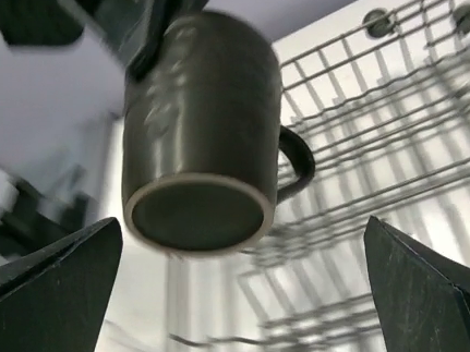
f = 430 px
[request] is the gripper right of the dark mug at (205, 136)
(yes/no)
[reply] yes
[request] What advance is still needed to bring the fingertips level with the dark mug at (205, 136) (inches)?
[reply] roughly 0.5 inches
